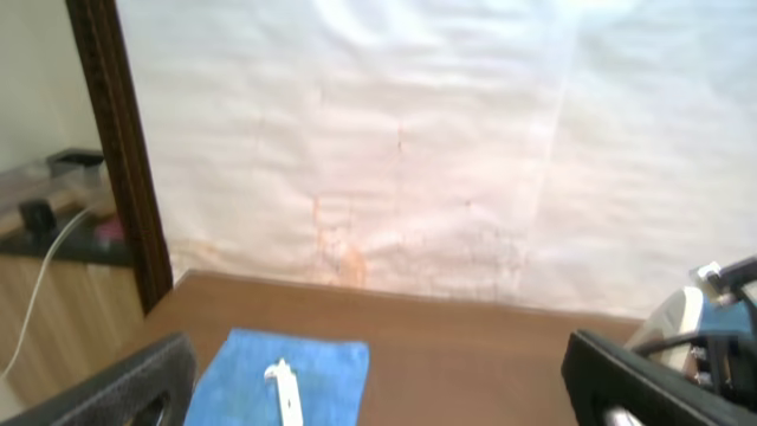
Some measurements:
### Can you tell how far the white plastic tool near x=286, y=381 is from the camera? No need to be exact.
around 70 cm

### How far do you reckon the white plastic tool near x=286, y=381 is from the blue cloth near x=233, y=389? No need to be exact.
around 10 cm

